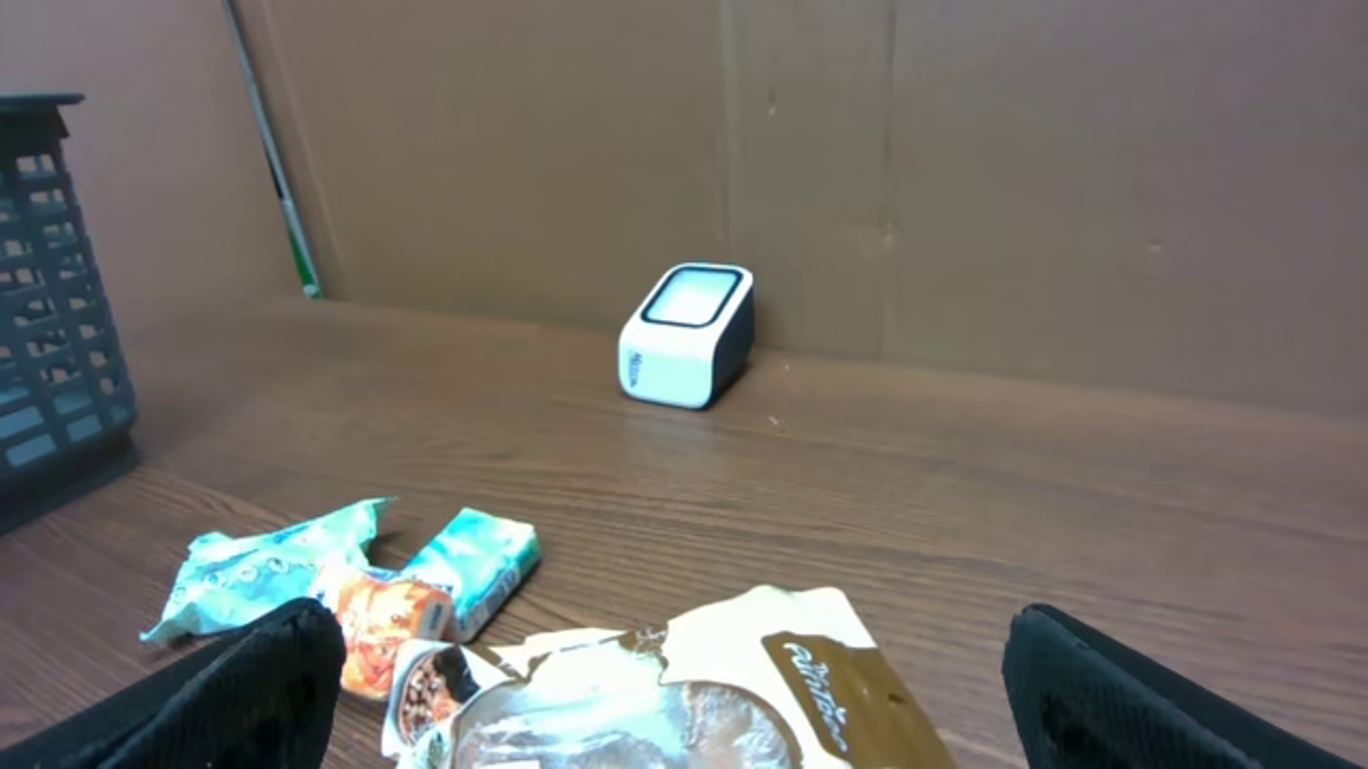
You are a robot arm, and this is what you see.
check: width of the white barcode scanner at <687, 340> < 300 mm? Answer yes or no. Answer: Yes
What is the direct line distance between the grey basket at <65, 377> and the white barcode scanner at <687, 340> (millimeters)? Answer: Estimated: 457 mm.
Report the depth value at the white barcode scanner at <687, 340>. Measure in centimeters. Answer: 56.1 cm.
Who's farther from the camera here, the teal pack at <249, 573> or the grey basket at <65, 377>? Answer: That's the grey basket.
